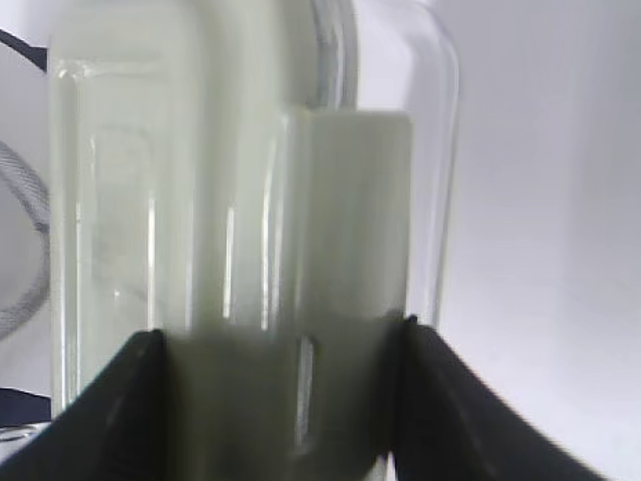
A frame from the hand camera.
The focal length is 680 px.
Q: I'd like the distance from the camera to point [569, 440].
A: 0.233 m.
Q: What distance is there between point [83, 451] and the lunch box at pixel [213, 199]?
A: 0.039 m.
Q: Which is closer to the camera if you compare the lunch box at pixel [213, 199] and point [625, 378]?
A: The lunch box at pixel [213, 199].
